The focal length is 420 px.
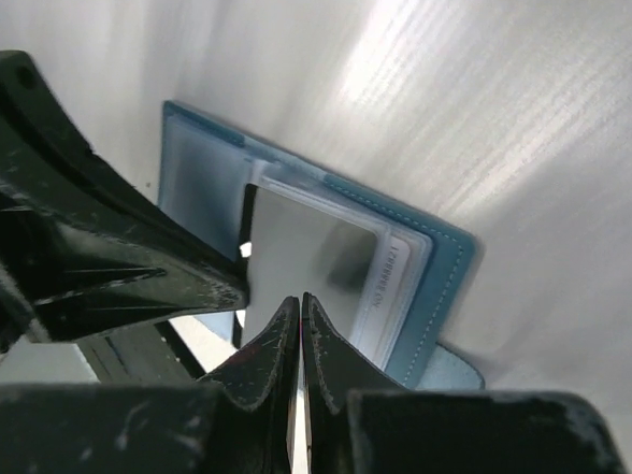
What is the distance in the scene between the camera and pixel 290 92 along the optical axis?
0.16m

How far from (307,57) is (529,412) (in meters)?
0.14

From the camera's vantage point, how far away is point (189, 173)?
7.74 inches

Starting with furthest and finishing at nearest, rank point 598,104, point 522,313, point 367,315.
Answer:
point 367,315 > point 522,313 > point 598,104

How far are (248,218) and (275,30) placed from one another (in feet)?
0.23

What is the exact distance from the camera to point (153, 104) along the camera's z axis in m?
0.21

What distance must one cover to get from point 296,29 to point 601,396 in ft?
0.49

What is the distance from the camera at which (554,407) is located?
33mm

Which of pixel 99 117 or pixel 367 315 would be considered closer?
pixel 367 315

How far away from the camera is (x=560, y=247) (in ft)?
0.37

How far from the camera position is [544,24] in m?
0.10

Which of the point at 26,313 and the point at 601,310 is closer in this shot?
the point at 601,310

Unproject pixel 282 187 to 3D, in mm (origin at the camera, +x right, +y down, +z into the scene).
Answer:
(-13, -18, 157)

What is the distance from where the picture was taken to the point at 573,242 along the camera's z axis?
0.11 metres

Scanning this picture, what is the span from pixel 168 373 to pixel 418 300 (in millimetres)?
194

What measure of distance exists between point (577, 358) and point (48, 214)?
166 mm

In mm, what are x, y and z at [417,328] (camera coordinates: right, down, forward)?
(34, 31, 141)

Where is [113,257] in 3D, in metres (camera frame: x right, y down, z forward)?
(-0.076, 0.008, 0.157)

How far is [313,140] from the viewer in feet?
0.51

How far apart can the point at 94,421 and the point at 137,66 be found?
0.717ft

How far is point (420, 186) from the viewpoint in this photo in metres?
0.14

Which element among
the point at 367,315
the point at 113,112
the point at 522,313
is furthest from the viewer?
the point at 113,112
